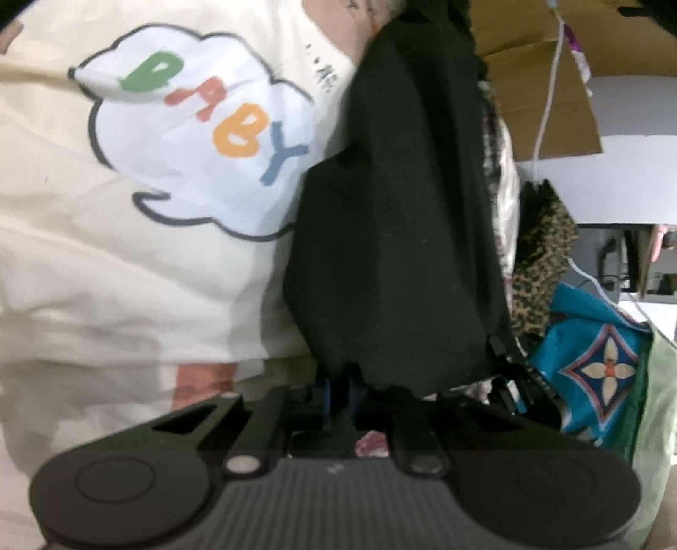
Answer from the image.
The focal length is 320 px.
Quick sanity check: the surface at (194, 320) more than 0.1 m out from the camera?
yes
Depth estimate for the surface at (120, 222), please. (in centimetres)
Roughly 12.1 cm.
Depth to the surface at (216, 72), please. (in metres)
0.147 m or so.
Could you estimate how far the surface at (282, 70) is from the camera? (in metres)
Its depth is about 0.180 m.
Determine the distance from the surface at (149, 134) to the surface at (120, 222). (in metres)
I'd say 0.049 m.
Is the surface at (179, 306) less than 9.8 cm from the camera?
no
